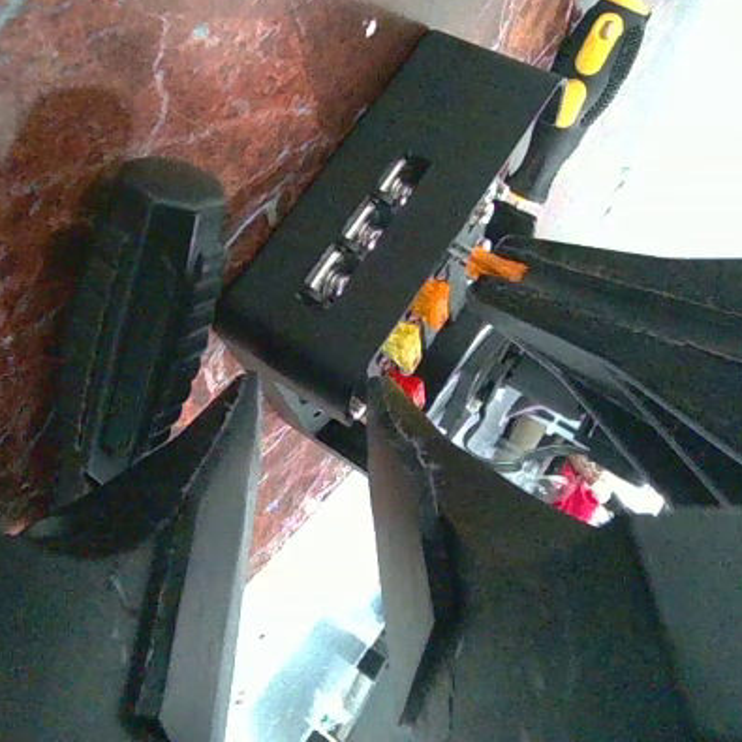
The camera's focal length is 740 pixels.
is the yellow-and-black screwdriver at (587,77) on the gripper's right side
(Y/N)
Y

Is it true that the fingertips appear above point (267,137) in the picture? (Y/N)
N

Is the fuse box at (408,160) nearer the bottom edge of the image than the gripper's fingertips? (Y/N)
N

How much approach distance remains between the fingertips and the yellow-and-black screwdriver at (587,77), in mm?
150mm

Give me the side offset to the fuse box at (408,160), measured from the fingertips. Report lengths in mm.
25mm right

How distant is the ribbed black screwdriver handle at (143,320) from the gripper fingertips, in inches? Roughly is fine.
2in

